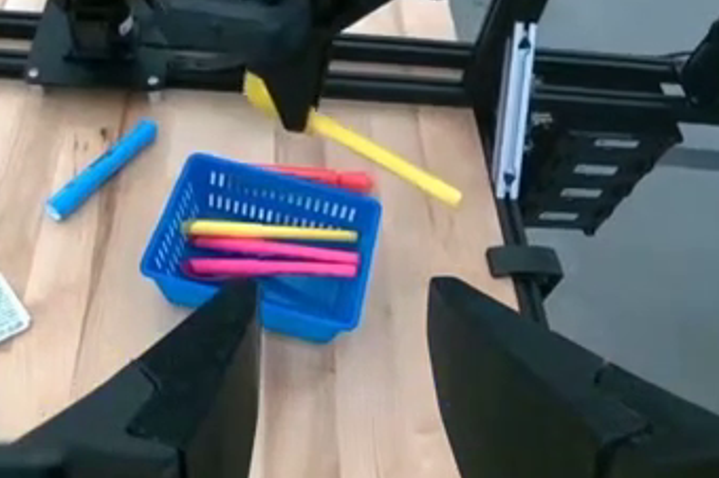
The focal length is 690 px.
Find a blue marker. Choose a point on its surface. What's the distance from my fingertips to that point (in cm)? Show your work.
Where the fingertips would meet: at (350, 314), depth ≈ 11.0 cm
Blue marker: at (138, 138), depth ≈ 58.6 cm
Ahead = object depth - fingertip depth = 58.6 - 11.0 = 47.6 cm
Right of the fingertips ≈ -13.7 cm
Down from the fingertips ≈ -6.7 cm
Distance = √(ahead² + right² + down²) = √(47.6² + (-13.7)² + (-6.7)²) = 50.0 cm
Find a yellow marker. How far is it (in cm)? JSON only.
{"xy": [326, 125], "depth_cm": 42.9}
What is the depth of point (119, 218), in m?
0.554
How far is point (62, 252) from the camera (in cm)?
53.1
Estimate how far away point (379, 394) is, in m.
0.488
